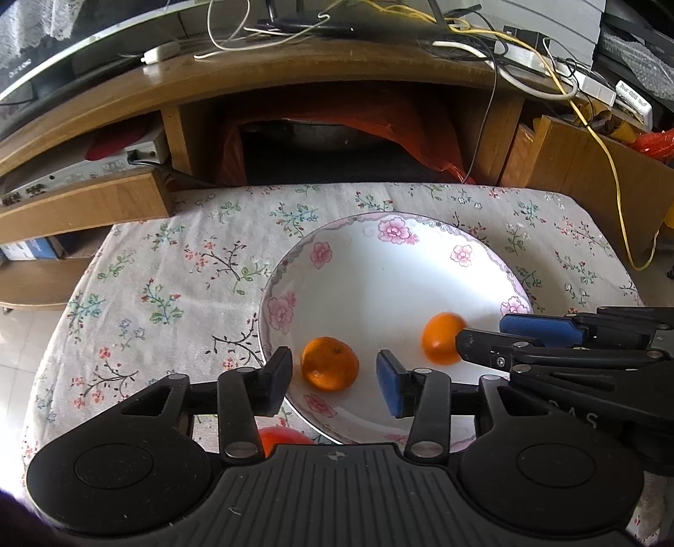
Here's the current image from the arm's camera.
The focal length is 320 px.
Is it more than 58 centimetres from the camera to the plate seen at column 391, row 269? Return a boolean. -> false
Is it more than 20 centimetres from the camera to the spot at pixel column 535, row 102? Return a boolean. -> true
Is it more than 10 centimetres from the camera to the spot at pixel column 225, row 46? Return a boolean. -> true
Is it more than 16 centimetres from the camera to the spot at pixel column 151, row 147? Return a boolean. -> true
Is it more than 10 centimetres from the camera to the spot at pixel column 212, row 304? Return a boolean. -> true
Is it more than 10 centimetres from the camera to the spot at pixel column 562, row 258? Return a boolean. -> true
